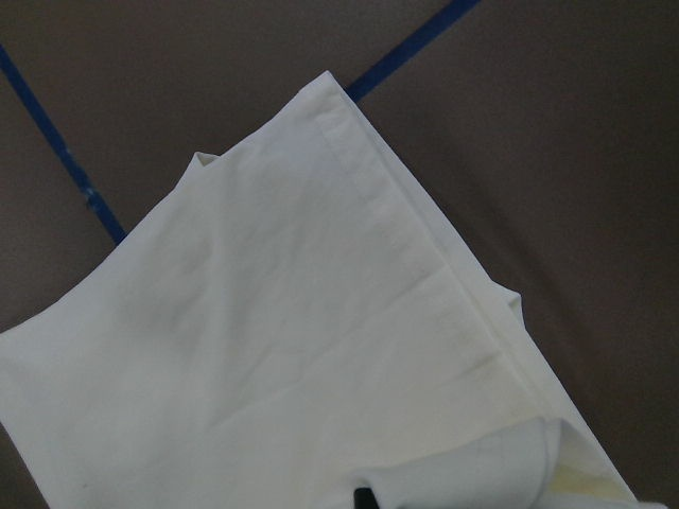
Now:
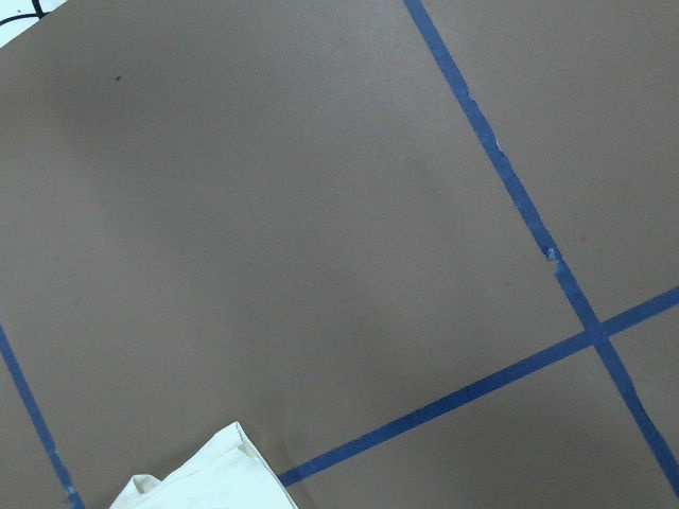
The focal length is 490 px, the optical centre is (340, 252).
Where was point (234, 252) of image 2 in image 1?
out of view
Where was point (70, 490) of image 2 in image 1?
[89, 192]
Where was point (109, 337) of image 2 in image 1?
[109, 0]
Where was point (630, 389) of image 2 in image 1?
out of view
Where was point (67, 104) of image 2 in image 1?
out of view
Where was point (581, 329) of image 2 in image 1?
out of view
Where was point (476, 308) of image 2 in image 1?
out of view
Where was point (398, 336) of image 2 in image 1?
out of view
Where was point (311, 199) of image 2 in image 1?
out of view
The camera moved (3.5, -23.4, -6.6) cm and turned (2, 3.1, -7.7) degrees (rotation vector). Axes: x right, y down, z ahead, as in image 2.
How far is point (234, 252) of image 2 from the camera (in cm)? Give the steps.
Same point in image 1: out of view, so can't triangulate
Estimated depth ≈ 35.7 cm
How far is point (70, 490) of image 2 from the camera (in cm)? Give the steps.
Same point in image 1: (89, 192)
Lens distortion: small
Corrected for the turn = (89, 192) rotated by (-2, -3.1, 7.7) degrees = (66, 172)
Parallax in y = 172 − 490 = -318 px
Pixels from centre = 172 − 252 = -80 px
Depth = (focal length × move down − pixels from centre × move ahead) / parallax = (490 × (-23.4) − (-80) × (-6.6)) / (-318) = (-11466 − 528) / (-318) = -11994 / (-318) = 37.7 cm
